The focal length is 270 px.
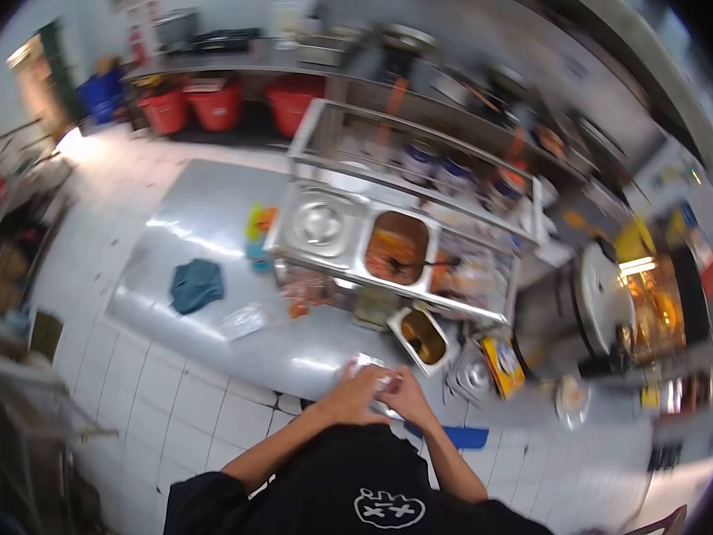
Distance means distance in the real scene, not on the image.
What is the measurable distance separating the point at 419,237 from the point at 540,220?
0.330 metres

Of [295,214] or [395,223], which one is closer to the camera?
[295,214]

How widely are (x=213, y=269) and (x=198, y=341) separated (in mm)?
224

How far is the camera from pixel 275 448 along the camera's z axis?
400mm

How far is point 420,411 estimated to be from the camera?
450 millimetres

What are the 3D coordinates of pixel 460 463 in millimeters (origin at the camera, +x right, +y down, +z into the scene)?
(205, 371, 395)

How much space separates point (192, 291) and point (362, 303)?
48.4cm

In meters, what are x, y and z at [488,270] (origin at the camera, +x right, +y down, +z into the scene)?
(0.401, 0.009, 0.764)

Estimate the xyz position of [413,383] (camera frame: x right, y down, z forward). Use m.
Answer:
(0.115, 0.228, 0.499)

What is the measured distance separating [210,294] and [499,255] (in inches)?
35.49

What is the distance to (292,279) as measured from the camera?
73.9 cm

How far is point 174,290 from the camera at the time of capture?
0.666m

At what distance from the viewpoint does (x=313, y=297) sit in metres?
0.757

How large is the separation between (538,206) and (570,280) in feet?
0.710

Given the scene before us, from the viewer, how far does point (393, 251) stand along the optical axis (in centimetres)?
66.3

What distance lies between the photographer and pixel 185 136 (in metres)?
1.911

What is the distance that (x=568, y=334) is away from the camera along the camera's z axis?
75.6cm

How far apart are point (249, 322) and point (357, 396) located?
364mm

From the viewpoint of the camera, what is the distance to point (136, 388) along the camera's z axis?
1.127 meters

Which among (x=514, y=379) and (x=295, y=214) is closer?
(x=295, y=214)
